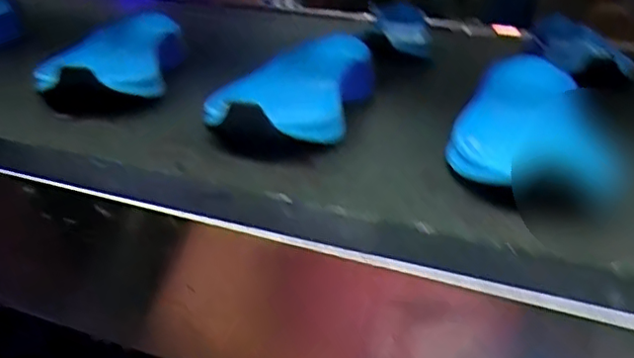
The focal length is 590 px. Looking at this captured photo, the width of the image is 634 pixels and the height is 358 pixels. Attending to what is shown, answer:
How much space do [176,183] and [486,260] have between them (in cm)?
20.3

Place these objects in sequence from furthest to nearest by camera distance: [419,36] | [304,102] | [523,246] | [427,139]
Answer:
[419,36]
[427,139]
[304,102]
[523,246]

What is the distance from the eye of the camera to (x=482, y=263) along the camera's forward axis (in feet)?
0.85

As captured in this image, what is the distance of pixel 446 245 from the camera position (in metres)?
0.28

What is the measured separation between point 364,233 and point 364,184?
0.08 m

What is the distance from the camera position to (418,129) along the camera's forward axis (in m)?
0.48

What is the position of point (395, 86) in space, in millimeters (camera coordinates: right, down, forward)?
(77, -91, 580)

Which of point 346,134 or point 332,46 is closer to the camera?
point 346,134

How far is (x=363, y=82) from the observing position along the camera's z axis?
49.9 cm

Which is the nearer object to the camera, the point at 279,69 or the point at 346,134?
the point at 346,134

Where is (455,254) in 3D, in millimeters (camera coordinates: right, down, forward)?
(64, 35, 272)

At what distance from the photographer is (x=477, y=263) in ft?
0.86

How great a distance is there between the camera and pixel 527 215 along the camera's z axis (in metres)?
0.32

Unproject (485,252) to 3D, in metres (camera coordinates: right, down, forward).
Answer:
(0.078, 0.034, 0.275)

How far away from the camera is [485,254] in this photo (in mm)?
272

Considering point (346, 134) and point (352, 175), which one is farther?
point (346, 134)

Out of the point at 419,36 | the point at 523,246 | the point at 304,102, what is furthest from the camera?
the point at 419,36

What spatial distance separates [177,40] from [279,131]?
25.0 cm

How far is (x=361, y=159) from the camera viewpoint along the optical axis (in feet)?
1.30

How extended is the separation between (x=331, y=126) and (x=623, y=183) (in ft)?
0.62

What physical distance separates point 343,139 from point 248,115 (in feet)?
0.28

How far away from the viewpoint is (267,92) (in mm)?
414

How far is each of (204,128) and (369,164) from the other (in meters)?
0.11
